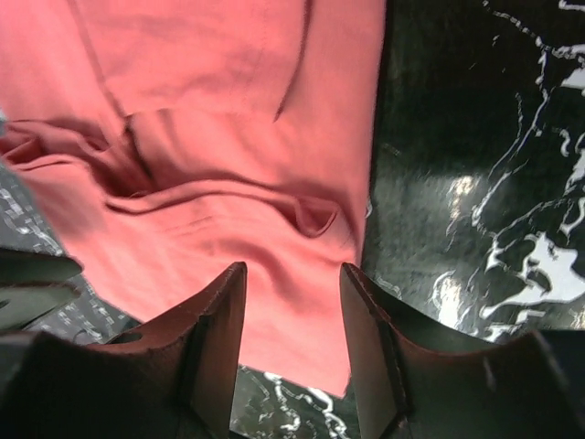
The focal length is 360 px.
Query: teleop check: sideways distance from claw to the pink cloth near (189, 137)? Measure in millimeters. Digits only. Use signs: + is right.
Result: -53
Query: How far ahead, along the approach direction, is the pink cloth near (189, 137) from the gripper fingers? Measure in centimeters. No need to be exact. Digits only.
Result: 7
